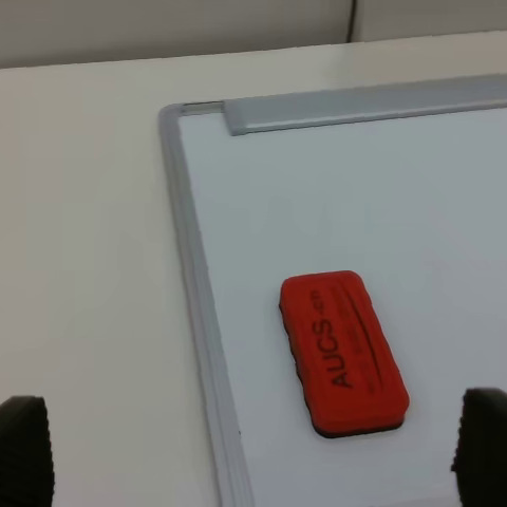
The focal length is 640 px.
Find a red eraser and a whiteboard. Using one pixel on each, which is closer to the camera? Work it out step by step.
Red eraser: at (343, 354), depth ≈ 39.6 cm
Whiteboard: at (440, 211), depth ≈ 50.4 cm
Depths: 39.6 < 50.4
Closer: red eraser
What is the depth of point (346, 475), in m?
0.363
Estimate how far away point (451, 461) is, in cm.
36.9
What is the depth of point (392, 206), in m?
0.506
